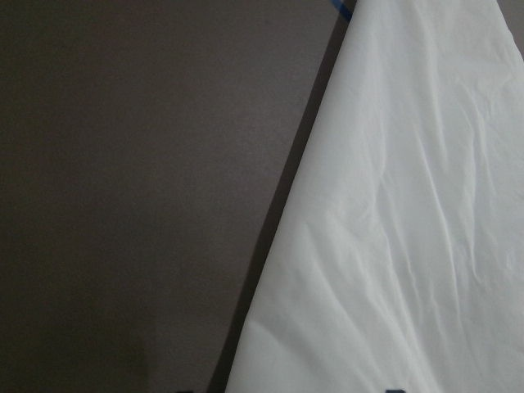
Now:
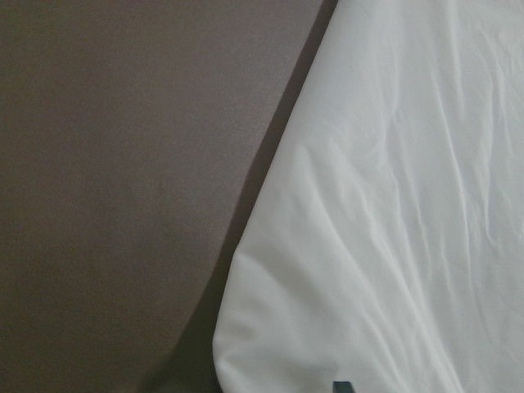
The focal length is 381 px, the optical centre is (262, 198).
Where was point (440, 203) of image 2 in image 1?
[428, 252]
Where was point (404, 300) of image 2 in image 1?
[399, 347]
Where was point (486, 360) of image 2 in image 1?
[478, 392]
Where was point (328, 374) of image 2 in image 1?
out of view
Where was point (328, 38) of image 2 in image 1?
[321, 121]
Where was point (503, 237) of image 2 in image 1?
[489, 273]
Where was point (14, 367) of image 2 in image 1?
out of view
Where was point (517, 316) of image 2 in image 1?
[505, 347]
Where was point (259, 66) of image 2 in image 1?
[263, 154]
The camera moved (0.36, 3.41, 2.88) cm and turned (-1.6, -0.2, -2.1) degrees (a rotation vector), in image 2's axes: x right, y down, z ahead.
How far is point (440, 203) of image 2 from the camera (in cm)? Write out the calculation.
Same point in image 1: (428, 252)
Lens distortion: small
Corrected for the turn = (428, 252) rotated by (1.6, 0.2, 2.1) degrees = (427, 247)
Shift in y = 247 - 203 = 44 px
Pixels from centre = 247 - 198 = 49 px
Depth = (focal length * move down - pixels from centre * move ahead) / shift = (381 * 3.41 - 49 * 2.88) / 44 = (1299.21 - 141.12) / 44 = 1158.09 / 44 = 26.3 cm
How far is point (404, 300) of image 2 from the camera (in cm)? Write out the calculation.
Same point in image 1: (399, 347)
Lens distortion: small
Corrected for the turn = (399, 347) rotated by (1.6, 0.2, 2.1) degrees = (394, 340)
Shift in y = 340 - 300 = 40 px
Pixels from centre = 340 - 198 = 142 px
Depth = (focal length * move down - pixels from centre * move ahead) / shift = (381 * 3.41 - 142 * 2.88) / 40 = (1299.21 - 408.96) / 40 = 890.25 / 40 = 22.3 cm
